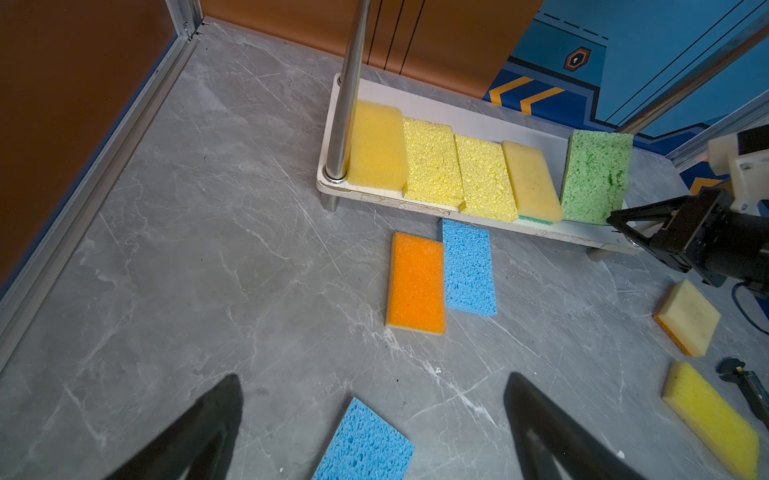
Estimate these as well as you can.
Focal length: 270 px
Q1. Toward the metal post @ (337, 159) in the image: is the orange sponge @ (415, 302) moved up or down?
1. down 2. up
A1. 2

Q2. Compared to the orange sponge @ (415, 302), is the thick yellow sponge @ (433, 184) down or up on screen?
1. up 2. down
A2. 1

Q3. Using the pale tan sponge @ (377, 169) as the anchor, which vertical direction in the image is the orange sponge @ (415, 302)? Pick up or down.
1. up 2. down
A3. 2

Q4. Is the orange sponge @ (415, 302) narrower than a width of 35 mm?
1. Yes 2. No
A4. 2

